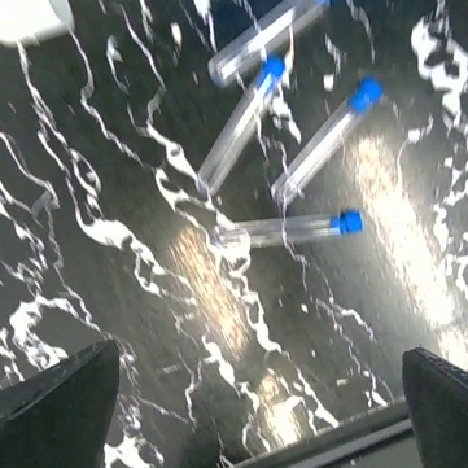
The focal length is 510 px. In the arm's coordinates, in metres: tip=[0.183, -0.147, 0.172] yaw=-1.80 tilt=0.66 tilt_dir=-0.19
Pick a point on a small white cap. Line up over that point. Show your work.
Small white cap: pixel (26, 11)
Where the gripper would land: (273, 264)
Offset right in the picture ≈ -0.130 m
Offset up in the picture ≈ 0.136 m
Picture right, in the arm's axes = (cos(yaw), sin(yaw)) = (cos(-1.80), sin(-1.80)) = (-0.227, -0.974)
Picture up, in the arm's axes = (-sin(yaw), cos(yaw)) = (0.974, -0.227)
Move = offset right × picture right + offset up × picture up = -0.130 × (-0.227, -0.974) + 0.136 × (0.974, -0.227) = (0.162, 0.096) m
Target = tip + move = (0.183, -0.147) + (0.162, 0.096) = (0.345, -0.051) m
Distance to move = √(0.162² + 0.096²) = 0.188 m
Lined up already (within 0.02 m)? 0.188 ≥ 0.02, so no
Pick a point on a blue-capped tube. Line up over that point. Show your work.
Blue-capped tube: pixel (302, 9)
Where the gripper would land: (273, 264)
Offset right in the picture ≈ 0.015 m
Offset up in the picture ≈ 0.143 m
Picture right, in the arm's axes = (cos(yaw), sin(yaw)) = (cos(-1.80), sin(-1.80)) = (-0.227, -0.974)
Picture up, in the arm's axes = (-sin(yaw), cos(yaw)) = (0.974, -0.227)
Move = offset right × picture right + offset up × picture up = 0.015 × (-0.227, -0.974) + 0.143 × (0.974, -0.227) = (0.136, -0.047) m
Target = tip + move = (0.183, -0.147) + (0.136, -0.047) = (0.319, -0.194) m
Distance to move = √(0.136² + (-0.047)²) = 0.144 m
Lined up already (within 0.02 m)? 0.144 ≥ 0.02, so no
